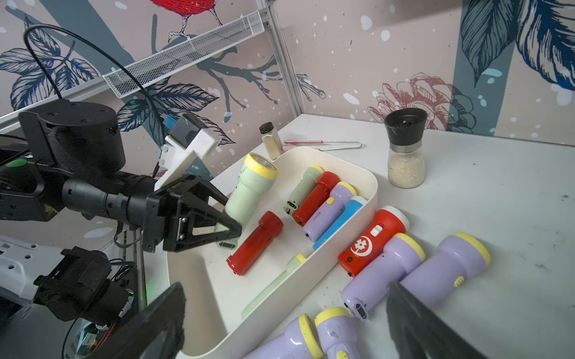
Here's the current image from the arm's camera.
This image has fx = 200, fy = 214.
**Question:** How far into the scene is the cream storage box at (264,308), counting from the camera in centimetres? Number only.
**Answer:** 26.0

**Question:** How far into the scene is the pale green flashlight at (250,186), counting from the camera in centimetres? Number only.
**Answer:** 24.6

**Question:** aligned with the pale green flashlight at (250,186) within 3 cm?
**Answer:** No

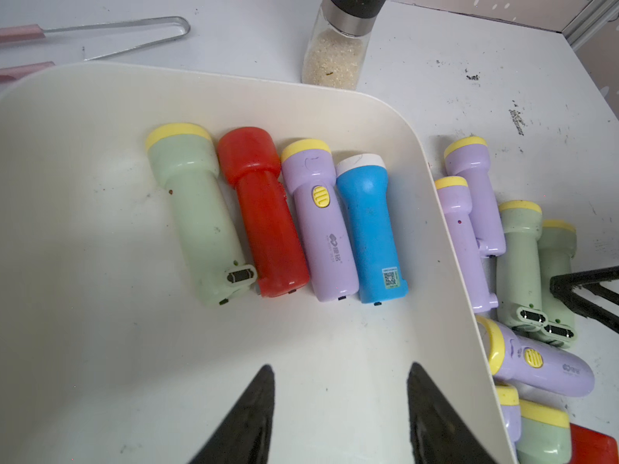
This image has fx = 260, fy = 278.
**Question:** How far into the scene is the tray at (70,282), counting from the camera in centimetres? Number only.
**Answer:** 17.1

